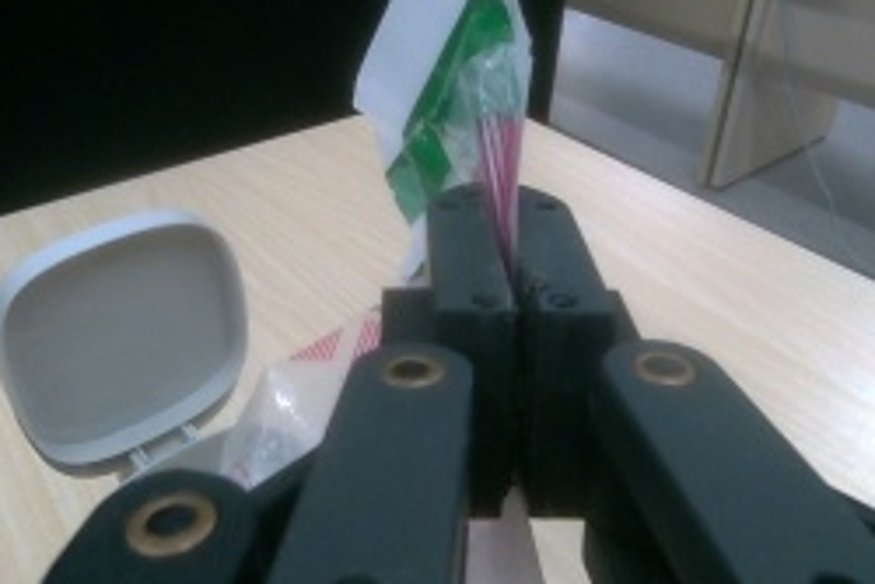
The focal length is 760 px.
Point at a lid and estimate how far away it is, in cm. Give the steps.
Position in the image: (117, 305)
Opposite edges: (5, 383), (244, 304)
Apparent span = sqrt((244 - 5)^2 + (383 - 304)^2) = 252 px
Actual span: about 7.3 cm
Depth = focal length * actual span / apparent span = 760 * 7.3 / 252 = 22.0 cm
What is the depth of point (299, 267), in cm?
51.0
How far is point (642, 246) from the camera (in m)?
0.544
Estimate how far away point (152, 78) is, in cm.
103.4
